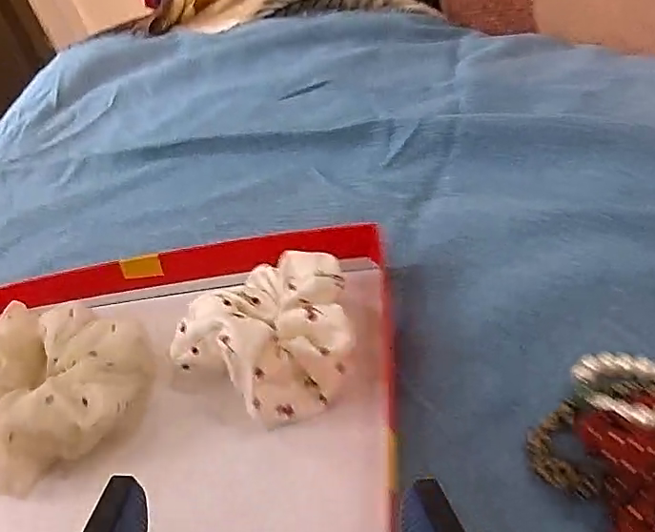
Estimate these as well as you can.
Measured point to point, the cream dotted scrunchie seen at x=50, y=391 and the white dotted scrunchie seen at x=274, y=338 are 11 cm apart.
The scene depth at the white dotted scrunchie seen at x=274, y=338 is 25 cm.
From the camera's viewpoint, the closer of the blue bedspread seen at x=474, y=157 and the cream dotted scrunchie seen at x=50, y=391 is the cream dotted scrunchie.
The distance from the camera to point x=133, y=25 is 67 cm.
The estimated depth of point x=384, y=174 from the camera is 38 cm.
The blue bedspread seen at x=474, y=157 lies at a distance from point x=458, y=436 of about 20 cm.
